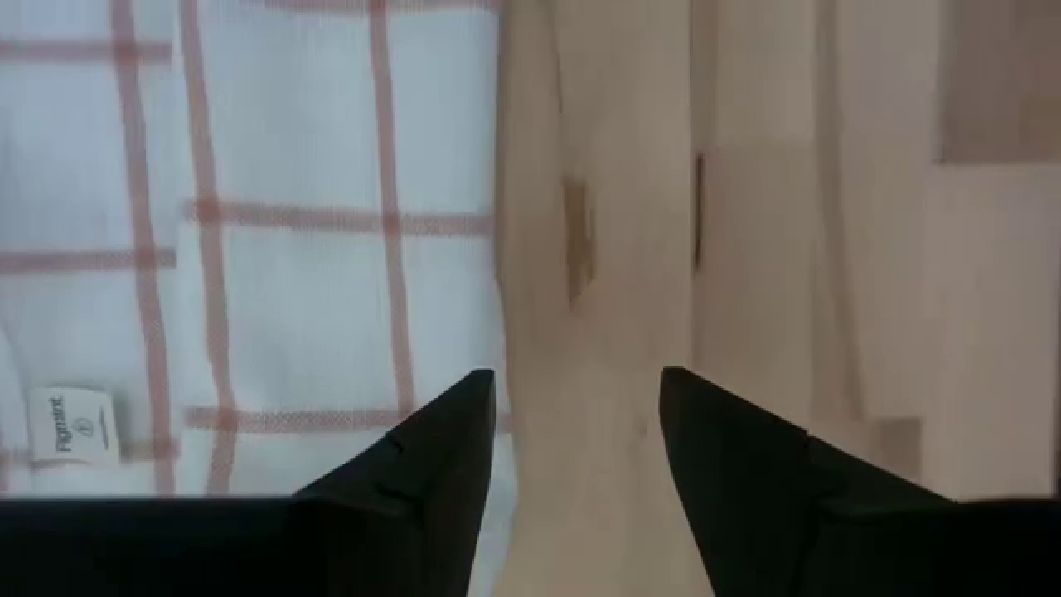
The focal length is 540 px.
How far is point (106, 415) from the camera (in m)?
0.183
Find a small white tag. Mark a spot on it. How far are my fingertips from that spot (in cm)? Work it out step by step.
Where the fingertips would meet: pixel (584, 399), depth ≈ 11.0 cm
Small white tag: pixel (78, 422), depth ≈ 18.2 cm
Forward = object depth - fingertip depth = 18.2 - 11.0 = 7.2 cm
Right of the fingertips ≈ -16.7 cm
Down from the fingertips ≈ 2.1 cm
Distance = sqrt(forward^2 + right^2 + down^2) = sqrt(7.2^2 + (-16.7)^2 + 2.1^2) = 18.3 cm
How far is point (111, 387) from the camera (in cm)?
18.2
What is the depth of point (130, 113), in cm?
17.2
